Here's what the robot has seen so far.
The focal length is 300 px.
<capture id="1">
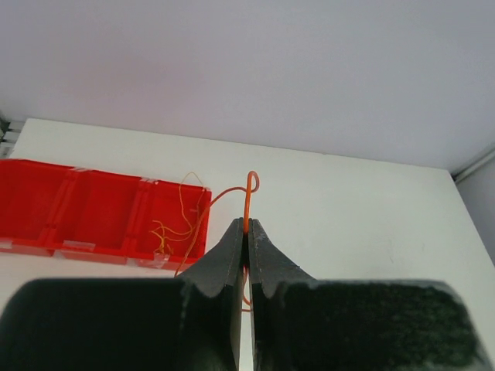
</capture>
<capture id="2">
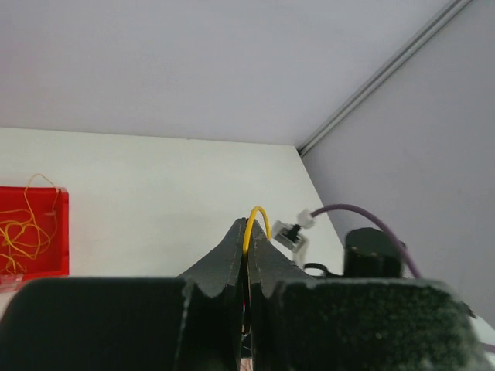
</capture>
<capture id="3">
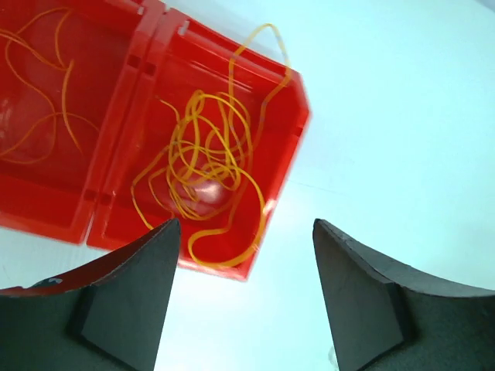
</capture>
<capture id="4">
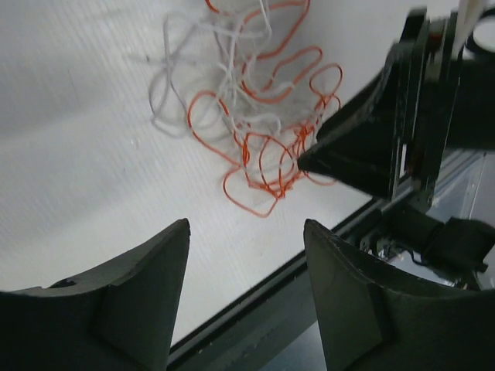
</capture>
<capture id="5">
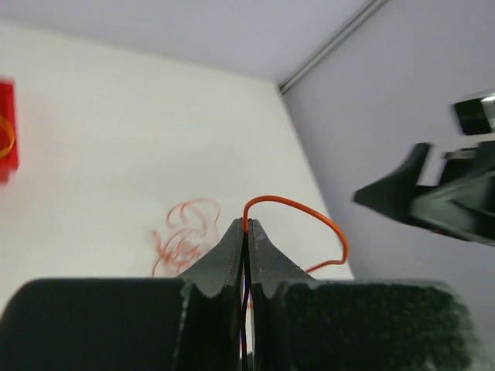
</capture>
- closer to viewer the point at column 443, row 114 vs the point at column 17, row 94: The point at column 17, row 94.
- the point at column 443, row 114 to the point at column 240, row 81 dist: 54 cm.
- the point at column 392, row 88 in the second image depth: 83 cm.
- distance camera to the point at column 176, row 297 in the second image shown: 3 cm.
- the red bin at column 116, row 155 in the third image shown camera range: 20 cm.
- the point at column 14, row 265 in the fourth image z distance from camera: 21 cm.
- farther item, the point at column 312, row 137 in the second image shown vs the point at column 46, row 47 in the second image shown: The point at column 312, row 137 in the second image shown.
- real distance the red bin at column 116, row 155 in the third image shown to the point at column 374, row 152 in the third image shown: 28 cm.
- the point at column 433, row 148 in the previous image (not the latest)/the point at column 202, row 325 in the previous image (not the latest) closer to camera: The point at column 433, row 148 in the previous image (not the latest).
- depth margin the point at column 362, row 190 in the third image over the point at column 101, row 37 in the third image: 11 cm.
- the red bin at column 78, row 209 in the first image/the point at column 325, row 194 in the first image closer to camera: The red bin at column 78, row 209 in the first image.
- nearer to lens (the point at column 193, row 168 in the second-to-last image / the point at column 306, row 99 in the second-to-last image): The point at column 193, row 168 in the second-to-last image.
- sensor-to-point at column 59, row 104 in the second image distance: 58 cm.
